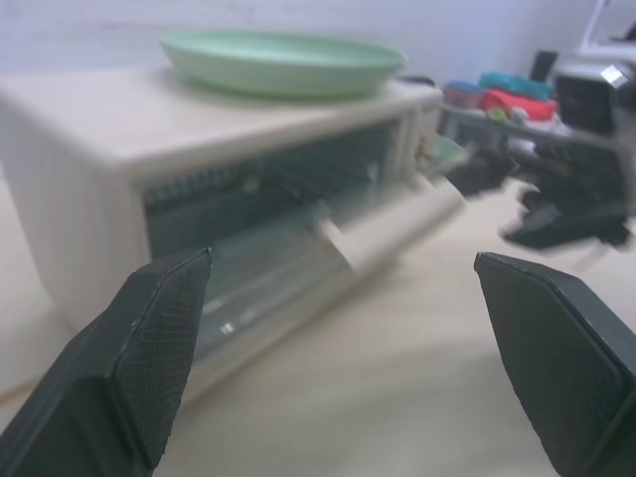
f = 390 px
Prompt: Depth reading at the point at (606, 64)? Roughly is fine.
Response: 0.23 m.

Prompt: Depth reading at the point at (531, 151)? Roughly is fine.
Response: 0.28 m.

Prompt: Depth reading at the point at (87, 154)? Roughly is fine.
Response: 0.15 m.

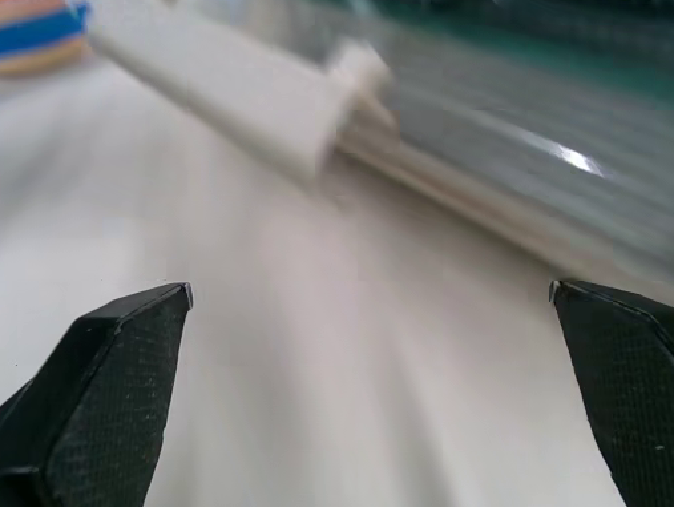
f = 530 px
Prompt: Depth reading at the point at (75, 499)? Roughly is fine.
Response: 0.06 m.

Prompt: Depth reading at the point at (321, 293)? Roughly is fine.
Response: 0.24 m.

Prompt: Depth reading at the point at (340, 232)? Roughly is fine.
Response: 0.26 m.

